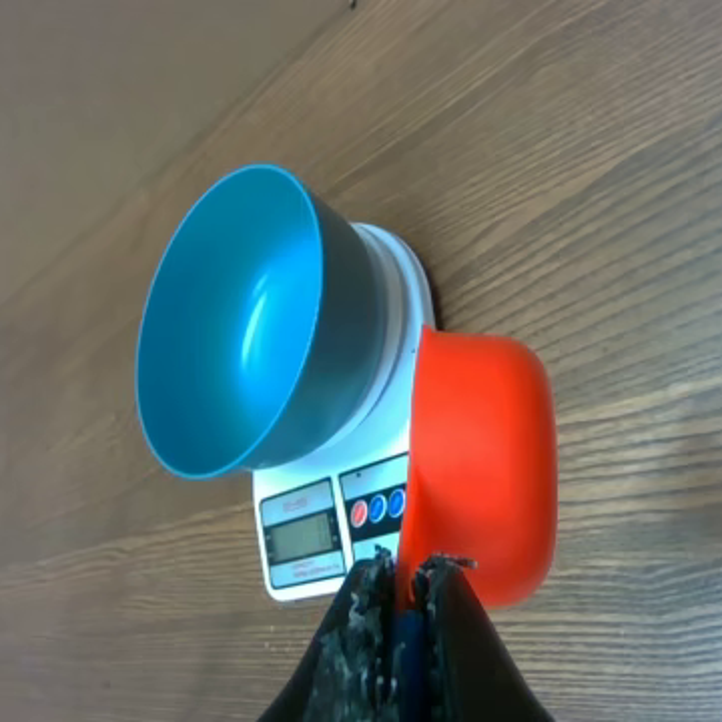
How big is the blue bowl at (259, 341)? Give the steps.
Physical size: about 16.1 cm
Opposite edges: (260, 165), (260, 468)
Size in pixels = 468 - 165 = 303 px
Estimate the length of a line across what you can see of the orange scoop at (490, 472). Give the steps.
Physical size: about 3.0 cm
Opposite edges: (410, 465), (556, 479)
Size in pixels = sqrt((556 - 410)^2 + (479 - 465)^2) = 147 px
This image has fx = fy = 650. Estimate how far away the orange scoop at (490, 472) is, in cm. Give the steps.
Depth = focal length * physical size / size in pixels = 650 * 3.0 / 147 = 13.3 cm
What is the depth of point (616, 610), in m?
0.28
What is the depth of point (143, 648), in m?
0.50
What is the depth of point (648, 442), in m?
0.29
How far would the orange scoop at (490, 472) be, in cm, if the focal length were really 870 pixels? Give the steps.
Depth = focal length * physical size / size in pixels = 870 * 3.0 / 147 = 17.8 cm
